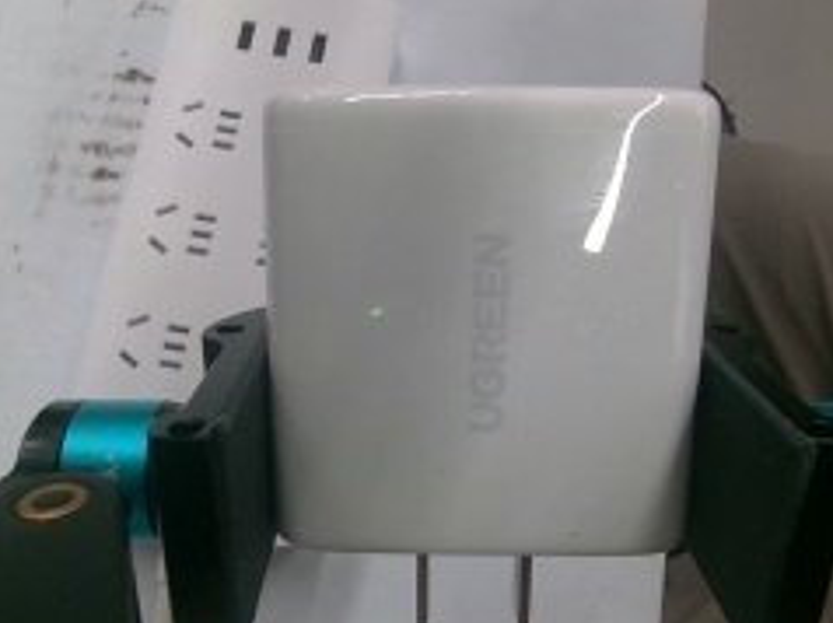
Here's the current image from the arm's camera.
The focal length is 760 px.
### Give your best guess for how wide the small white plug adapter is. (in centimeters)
Looks like 5.0 cm.

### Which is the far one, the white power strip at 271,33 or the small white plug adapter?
the white power strip

